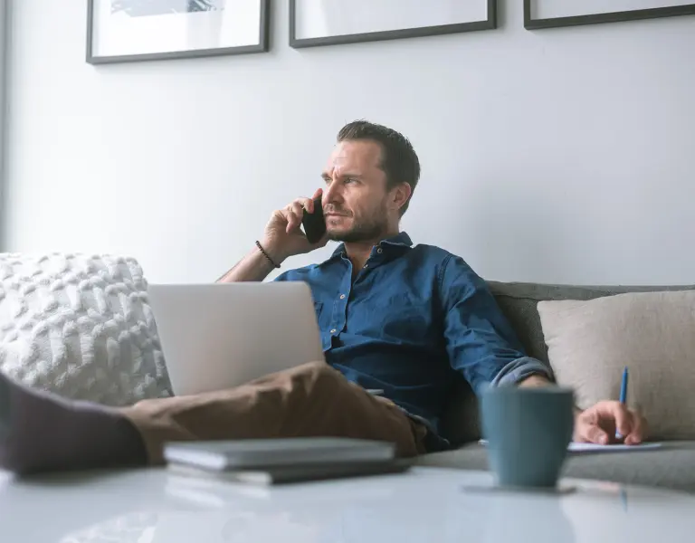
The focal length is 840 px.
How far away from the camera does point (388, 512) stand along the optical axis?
0.73 metres

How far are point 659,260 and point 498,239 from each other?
412 millimetres

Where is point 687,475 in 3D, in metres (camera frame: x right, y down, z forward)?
(0.52, 0.31, 1.28)

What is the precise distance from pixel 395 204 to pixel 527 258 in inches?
15.0

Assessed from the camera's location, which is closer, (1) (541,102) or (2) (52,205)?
(1) (541,102)

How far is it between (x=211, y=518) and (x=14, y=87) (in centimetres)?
246

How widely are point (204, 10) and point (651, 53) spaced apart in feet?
4.30

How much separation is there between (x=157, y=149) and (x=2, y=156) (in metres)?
0.56

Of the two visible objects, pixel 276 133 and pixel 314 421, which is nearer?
pixel 314 421

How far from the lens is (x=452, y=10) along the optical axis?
232 centimetres

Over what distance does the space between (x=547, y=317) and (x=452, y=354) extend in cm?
22

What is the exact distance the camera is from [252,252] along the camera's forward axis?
7.33 ft

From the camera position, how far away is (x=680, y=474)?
4.21 feet

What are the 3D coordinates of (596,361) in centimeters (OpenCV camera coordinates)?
(51, 18, 171)

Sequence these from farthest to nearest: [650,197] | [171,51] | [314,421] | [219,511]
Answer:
1. [171,51]
2. [650,197]
3. [314,421]
4. [219,511]

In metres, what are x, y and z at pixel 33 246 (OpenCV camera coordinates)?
(-1.02, -0.08, 2.72)

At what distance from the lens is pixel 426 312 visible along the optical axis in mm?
1913

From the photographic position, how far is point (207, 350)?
126 centimetres

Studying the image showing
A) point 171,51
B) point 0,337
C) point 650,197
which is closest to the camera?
point 0,337

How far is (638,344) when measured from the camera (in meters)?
1.70

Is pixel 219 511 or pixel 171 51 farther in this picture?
pixel 171 51

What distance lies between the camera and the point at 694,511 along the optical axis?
2.50 ft

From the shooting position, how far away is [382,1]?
239 centimetres
